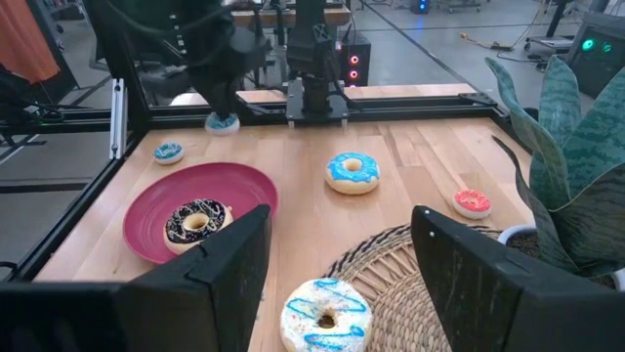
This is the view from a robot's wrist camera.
[INFO] the small teal-iced sprinkled donut at (x=353, y=170) lateral position vs fingertips (centimeters; positive means left): -5.3
[INFO] fingertips to the cream-white donut at (x=326, y=317) (centimeters): 21.9
[INFO] the small teal-iced sprinkled donut at (x=353, y=170) ahead of fingertips along the gripper's pointing direction (centimeters): 36.3
